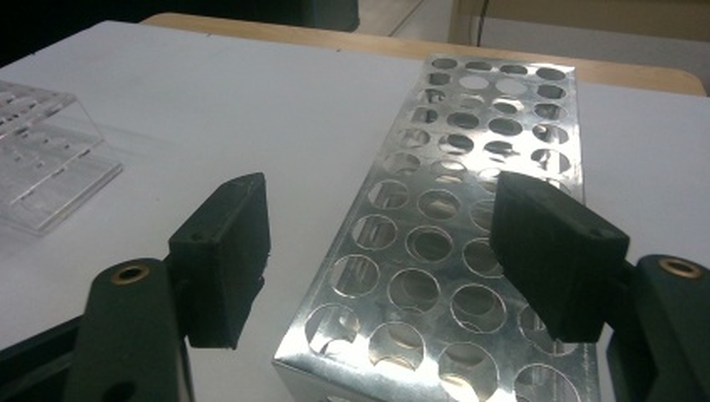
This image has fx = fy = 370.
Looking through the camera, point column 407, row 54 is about 47.5 centimetres away.
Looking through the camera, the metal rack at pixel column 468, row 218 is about 16.0 centimetres away.
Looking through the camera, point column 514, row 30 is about 186.3 centimetres away.
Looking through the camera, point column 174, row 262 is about 7.1 centimetres away.
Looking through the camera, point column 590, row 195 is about 26.8 centimetres away.
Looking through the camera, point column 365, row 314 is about 13.2 centimetres away.
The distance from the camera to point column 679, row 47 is 173.9 centimetres.
